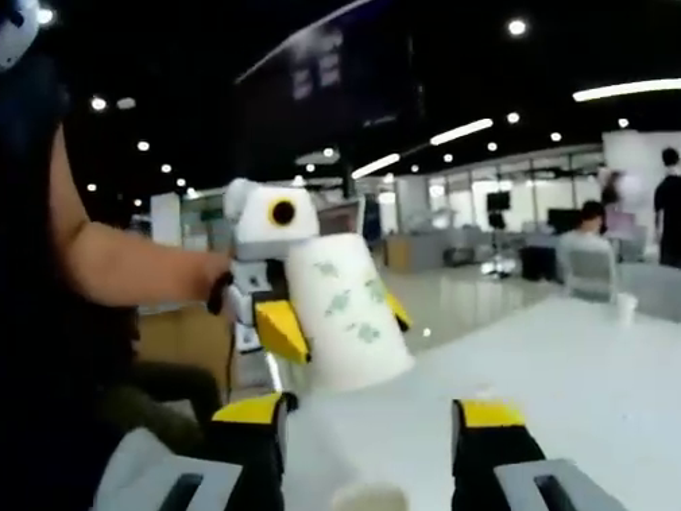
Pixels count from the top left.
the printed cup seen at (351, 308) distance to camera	14.3 centimetres.
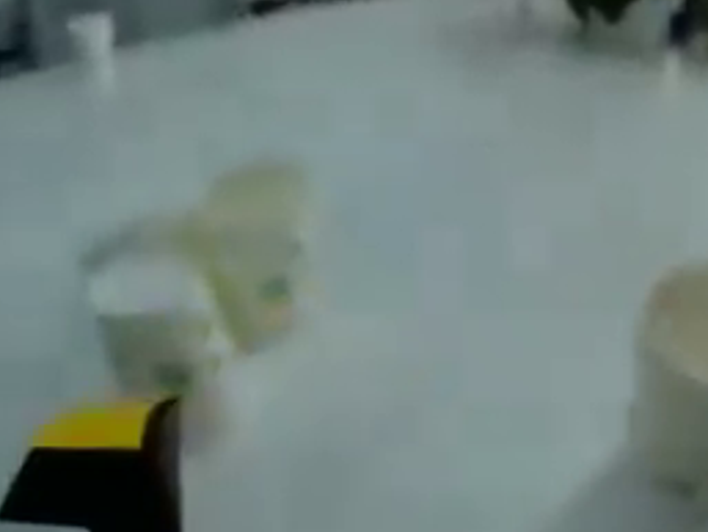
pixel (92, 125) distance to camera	64.4 centimetres.
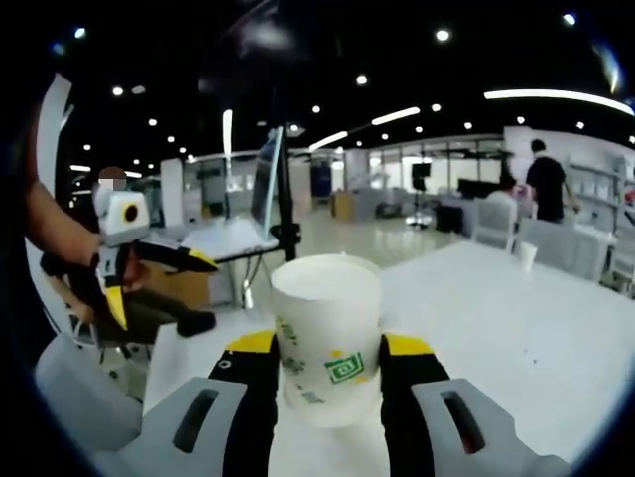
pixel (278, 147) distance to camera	39.1 centimetres.
